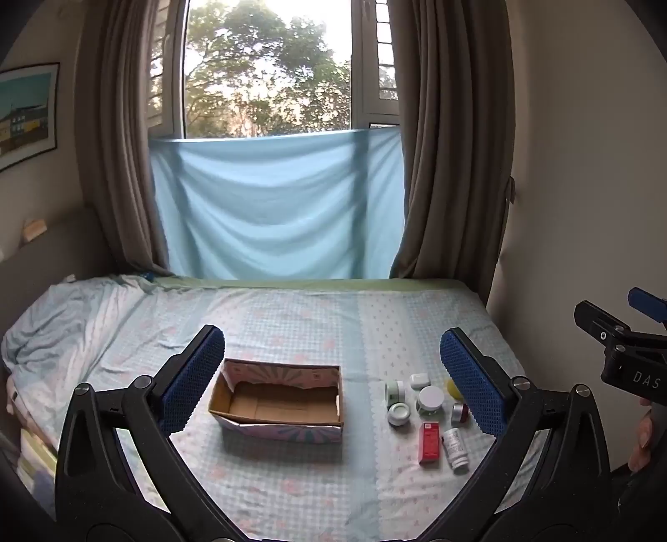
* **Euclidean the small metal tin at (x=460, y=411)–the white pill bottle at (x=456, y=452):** 12 cm
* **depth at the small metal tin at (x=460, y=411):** 52 cm
